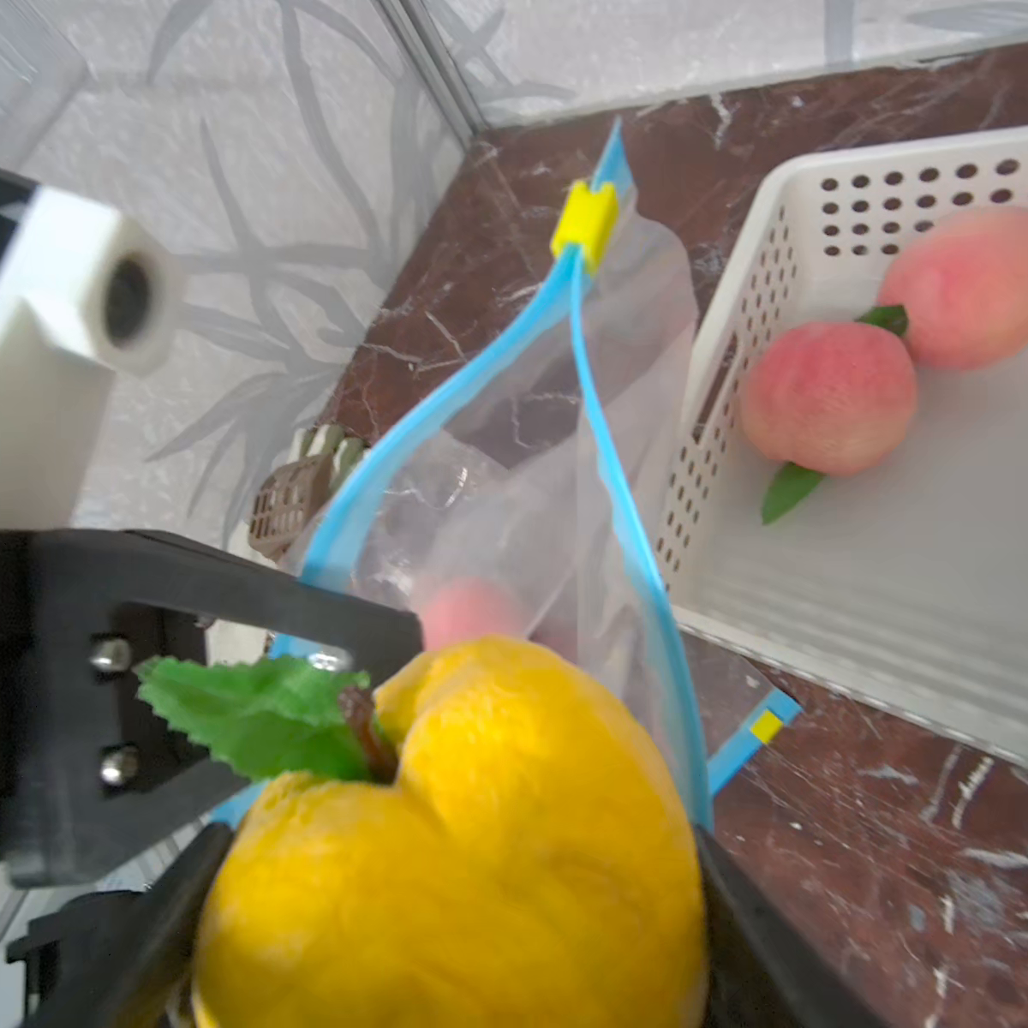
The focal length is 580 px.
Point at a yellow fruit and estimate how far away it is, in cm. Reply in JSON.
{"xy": [475, 893], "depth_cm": 6.6}
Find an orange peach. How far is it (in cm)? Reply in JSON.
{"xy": [829, 394], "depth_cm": 27.8}
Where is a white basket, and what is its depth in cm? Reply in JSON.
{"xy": [977, 587], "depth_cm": 27.5}
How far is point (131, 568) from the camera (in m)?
0.12
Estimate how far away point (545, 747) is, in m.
0.07
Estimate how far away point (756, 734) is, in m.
0.30
